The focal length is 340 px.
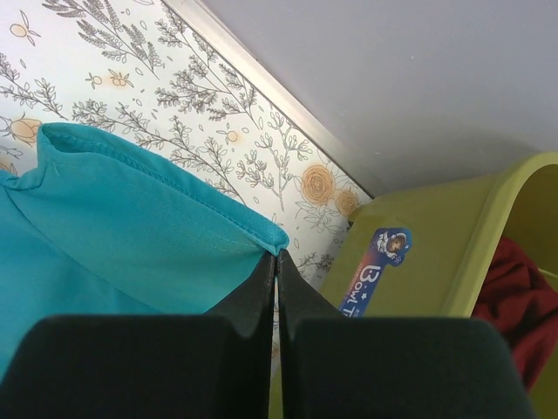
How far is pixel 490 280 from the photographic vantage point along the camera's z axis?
30.9 centimetres

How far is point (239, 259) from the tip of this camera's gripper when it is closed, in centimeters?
2.2

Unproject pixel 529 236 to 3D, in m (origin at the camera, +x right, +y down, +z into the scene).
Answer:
(0.233, 0.022, 0.316)

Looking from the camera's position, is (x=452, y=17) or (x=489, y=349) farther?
(x=452, y=17)

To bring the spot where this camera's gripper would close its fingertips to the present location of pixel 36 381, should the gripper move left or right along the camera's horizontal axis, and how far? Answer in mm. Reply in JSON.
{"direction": "left", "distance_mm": 20}

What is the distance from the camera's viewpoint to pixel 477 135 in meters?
0.27

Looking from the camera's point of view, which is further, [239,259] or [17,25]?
[17,25]

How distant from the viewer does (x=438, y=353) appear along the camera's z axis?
1.23 inches

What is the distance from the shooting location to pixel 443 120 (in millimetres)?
277

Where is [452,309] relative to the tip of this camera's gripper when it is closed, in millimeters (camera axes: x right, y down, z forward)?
(94, 32, 32)

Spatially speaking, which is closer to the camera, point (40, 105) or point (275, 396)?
point (275, 396)

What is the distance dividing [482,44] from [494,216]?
107 mm

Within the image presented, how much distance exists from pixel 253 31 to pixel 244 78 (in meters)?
0.04

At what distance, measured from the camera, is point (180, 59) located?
27.5 cm

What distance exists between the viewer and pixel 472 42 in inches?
8.32

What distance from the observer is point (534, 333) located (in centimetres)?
28.1

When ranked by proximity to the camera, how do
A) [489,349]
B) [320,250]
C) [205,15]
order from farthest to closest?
1. [320,250]
2. [205,15]
3. [489,349]

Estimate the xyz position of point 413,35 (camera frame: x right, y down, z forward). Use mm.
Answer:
(90, -119, 227)

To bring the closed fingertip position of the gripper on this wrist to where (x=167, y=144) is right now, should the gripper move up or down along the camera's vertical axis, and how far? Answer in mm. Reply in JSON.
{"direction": "up", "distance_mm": 73}

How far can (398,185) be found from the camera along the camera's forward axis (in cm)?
39.2

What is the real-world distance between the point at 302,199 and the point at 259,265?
21.1 centimetres

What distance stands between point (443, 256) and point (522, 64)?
127mm

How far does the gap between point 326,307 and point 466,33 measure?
0.21 metres

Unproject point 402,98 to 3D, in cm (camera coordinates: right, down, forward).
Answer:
(10.1, -9.4, 27.9)

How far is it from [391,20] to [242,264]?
189 mm

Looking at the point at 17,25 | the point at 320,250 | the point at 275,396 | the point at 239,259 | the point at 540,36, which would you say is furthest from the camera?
the point at 320,250

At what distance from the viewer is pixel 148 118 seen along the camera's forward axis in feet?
0.86
